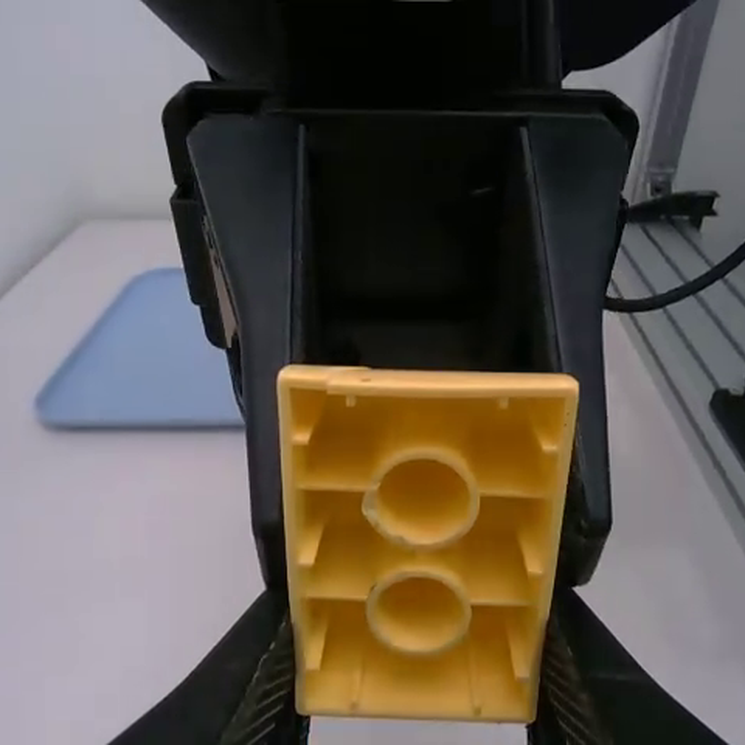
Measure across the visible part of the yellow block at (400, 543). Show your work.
Actual size ≈ 3.1 cm
Opposite edges: (285, 540), (557, 549)
Size in pixels = √((557 − 285)² + (549 − 540)²) = 272 px
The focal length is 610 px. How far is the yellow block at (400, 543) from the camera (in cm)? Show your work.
Distance from the camera = focal length × actual size ÷ size in pixels = 610 × 3.1 ÷ 272 = 7.0 cm
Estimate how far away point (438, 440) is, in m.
0.069
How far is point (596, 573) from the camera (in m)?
0.374
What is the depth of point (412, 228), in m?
0.128
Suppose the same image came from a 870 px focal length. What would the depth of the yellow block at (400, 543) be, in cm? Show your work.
Distance from the camera = focal length × actual size ÷ size in pixels = 870 × 3.1 ÷ 272 = 9.9 cm
